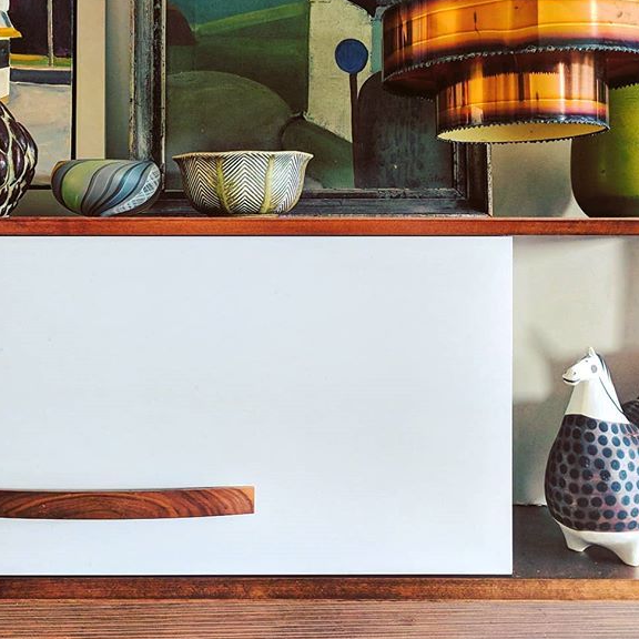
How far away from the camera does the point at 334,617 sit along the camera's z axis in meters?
0.66

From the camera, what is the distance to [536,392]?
3.15 feet

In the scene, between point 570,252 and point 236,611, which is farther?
point 570,252

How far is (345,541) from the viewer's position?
661 millimetres

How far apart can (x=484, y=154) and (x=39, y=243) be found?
54 centimetres

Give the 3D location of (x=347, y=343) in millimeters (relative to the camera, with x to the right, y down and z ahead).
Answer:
(26, 22, 646)

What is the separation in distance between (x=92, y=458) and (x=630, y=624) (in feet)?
1.76

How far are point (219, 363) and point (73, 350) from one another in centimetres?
14

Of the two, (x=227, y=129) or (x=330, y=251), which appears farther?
(x=227, y=129)

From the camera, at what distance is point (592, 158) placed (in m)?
0.79

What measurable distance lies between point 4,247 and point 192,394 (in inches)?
8.6

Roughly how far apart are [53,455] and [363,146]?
1.68 ft

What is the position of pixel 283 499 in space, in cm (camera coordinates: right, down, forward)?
(-3, 17, 66)

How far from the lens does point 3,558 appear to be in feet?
2.18

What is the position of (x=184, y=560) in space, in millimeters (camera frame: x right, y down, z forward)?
(-129, 231, 664)

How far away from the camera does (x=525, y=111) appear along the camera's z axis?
58 cm

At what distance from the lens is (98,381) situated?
25.5 inches

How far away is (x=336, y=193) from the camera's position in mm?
869

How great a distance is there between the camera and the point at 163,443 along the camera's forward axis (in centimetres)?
65

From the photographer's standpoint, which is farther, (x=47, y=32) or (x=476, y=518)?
(x=47, y=32)

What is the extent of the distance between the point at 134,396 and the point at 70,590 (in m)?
0.20
